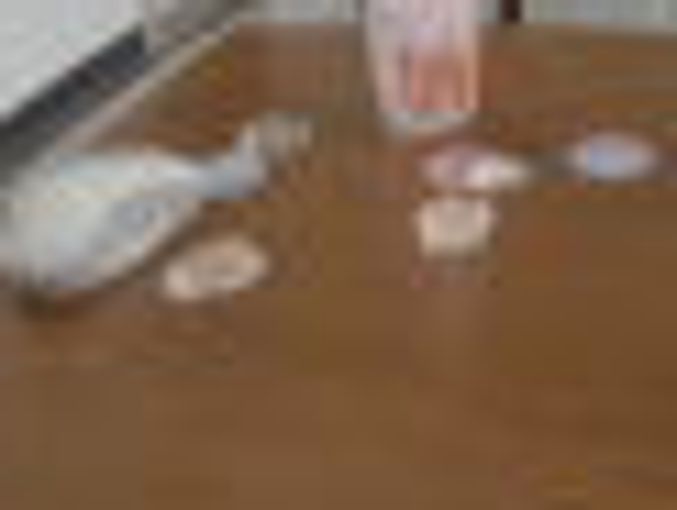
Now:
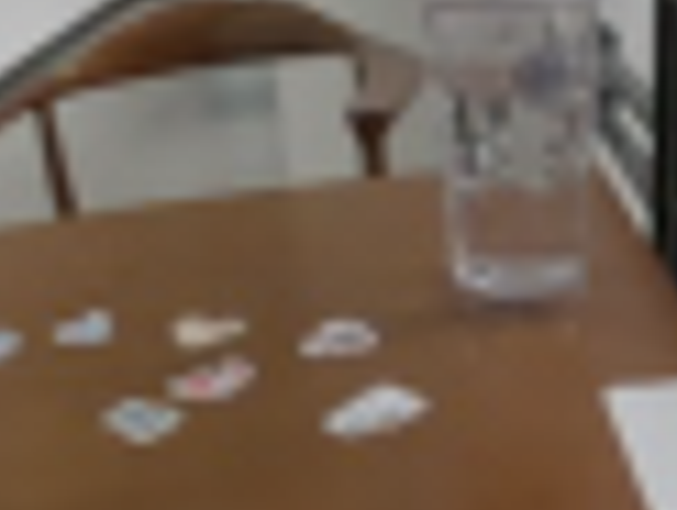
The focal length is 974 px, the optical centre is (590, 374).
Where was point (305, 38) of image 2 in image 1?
out of view
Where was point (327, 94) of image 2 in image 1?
out of view
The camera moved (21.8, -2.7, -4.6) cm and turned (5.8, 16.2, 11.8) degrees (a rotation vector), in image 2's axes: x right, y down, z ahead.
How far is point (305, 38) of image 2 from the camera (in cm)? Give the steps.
Match in image 1: out of view, so can't triangulate
Depth by eye ~ 117.9 cm
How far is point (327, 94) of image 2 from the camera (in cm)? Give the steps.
Match in image 1: out of view, so can't triangulate
Depth by eye ~ 174.3 cm
